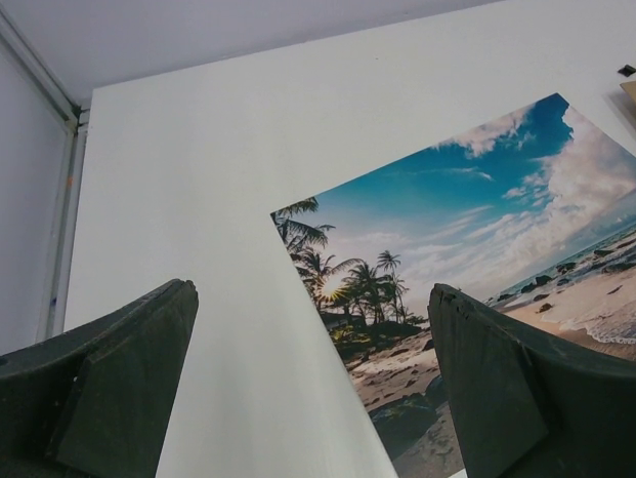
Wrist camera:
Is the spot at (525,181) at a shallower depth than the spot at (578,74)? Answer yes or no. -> Yes
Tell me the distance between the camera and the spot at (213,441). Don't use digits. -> Thirty-three centimetres
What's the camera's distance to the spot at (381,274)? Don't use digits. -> Forty centimetres
